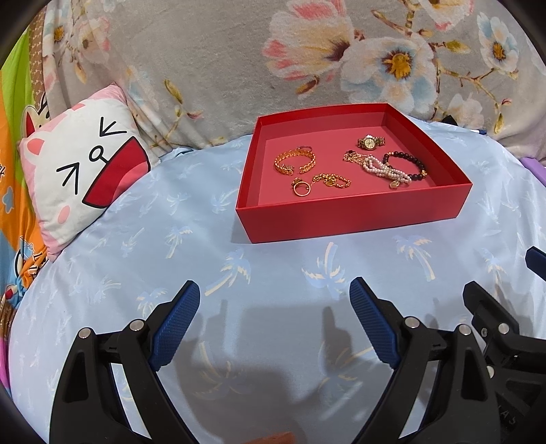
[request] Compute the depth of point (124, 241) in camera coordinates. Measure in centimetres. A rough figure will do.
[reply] 26 centimetres.
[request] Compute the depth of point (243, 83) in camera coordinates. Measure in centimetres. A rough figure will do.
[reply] 36 centimetres.
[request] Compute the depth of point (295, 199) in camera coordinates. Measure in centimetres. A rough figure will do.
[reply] 25 centimetres.
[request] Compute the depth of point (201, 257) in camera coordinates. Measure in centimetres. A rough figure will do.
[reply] 21 centimetres.
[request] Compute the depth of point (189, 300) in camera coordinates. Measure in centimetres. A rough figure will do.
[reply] 9 centimetres.
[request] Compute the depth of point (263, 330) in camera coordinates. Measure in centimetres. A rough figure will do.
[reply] 14 centimetres.
